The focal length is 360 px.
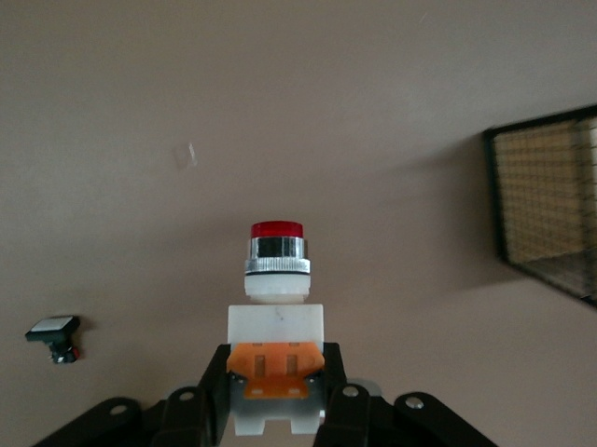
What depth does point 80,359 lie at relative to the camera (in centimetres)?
49.1

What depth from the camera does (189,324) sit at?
1.552 ft

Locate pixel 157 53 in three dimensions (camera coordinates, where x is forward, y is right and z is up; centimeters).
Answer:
(41.7, -16.8, 20.3)

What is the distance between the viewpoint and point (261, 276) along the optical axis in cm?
15.0

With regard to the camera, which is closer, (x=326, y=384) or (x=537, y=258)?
(x=326, y=384)

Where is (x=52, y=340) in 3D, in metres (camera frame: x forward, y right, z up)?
(0.450, -0.312, -0.142)

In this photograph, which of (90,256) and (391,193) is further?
(90,256)

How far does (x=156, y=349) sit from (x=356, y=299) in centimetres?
27.6

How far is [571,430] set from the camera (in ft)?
1.557

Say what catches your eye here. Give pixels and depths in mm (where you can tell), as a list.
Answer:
- red button (277, 279): 149 mm
- basket stand (550, 209)

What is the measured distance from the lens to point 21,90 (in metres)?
0.431

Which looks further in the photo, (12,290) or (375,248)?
(12,290)

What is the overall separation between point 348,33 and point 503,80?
0.601 ft

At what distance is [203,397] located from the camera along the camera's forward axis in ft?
0.381

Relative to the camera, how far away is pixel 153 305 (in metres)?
0.471

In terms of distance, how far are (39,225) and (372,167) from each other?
427 millimetres

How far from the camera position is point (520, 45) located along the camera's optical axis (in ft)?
1.312

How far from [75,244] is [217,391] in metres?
0.426
